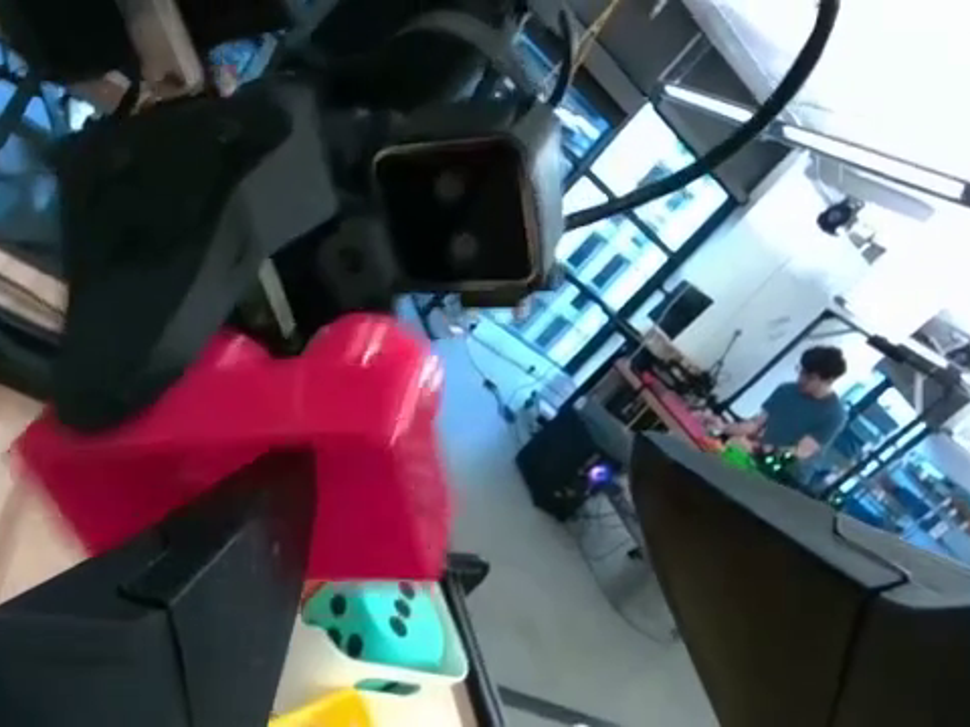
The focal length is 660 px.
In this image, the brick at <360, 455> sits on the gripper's left.
